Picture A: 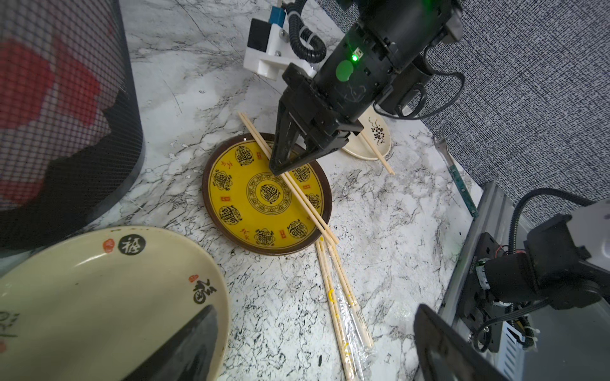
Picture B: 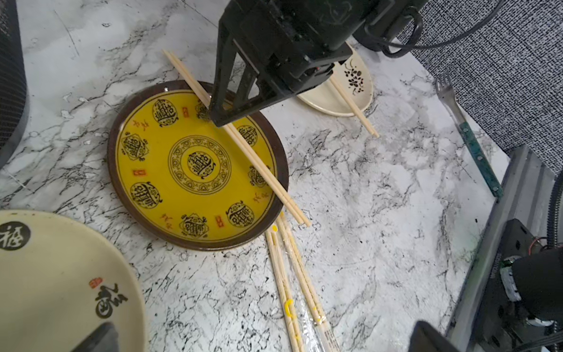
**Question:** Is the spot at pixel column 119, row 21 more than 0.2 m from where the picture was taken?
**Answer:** Yep.

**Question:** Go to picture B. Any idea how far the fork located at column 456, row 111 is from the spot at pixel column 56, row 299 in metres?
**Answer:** 0.545

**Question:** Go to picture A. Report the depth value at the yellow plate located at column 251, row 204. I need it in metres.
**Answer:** 0.238

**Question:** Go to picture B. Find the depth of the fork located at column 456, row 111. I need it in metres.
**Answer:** 0.509

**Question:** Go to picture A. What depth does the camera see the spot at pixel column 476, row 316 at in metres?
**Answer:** 0.299

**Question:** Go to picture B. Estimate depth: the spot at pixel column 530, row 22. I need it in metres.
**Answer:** 0.505

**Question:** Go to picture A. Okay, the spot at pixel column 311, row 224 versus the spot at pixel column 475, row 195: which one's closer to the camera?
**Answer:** spot at pixel column 311, row 224

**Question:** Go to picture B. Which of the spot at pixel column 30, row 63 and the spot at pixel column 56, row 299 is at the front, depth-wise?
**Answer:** spot at pixel column 56, row 299

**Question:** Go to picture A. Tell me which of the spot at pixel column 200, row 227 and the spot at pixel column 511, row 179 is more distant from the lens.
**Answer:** spot at pixel column 511, row 179

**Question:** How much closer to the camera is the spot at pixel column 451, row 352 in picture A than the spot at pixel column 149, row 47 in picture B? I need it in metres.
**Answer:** 0.230

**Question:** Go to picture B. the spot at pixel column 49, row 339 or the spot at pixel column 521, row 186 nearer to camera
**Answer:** spot at pixel column 49, row 339

